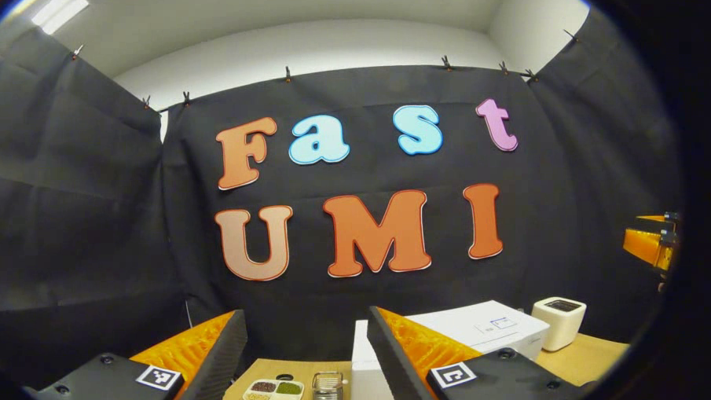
does pixel (211,54) sit closer to the lens than the small metal basket at (327,390) does
True or false?
False
how far is it pixel (396,76) to the small metal basket at (327,390)
1.334 metres
What's the distance to pixel (278,313) from the camera position?
0.822 metres
Which has the larger distance to the camera, pixel (166,238) or pixel (396,76)?
Pixel (396,76)
Pixel (222,175): less than 2.2 metres from camera? True or false?
True
Which is the more faraway one, pixel (380,103) or pixel (390,22)?
Pixel (390,22)
